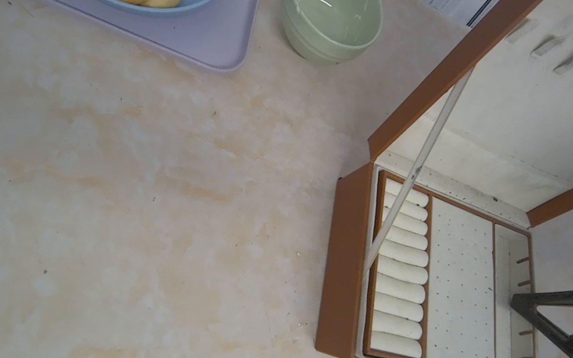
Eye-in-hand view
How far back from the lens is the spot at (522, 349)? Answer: 33.1 centimetres
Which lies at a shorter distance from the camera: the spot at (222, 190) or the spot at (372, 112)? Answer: the spot at (222, 190)
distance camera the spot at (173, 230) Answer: 26.8 centimetres
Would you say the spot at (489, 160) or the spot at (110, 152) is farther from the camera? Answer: the spot at (489, 160)
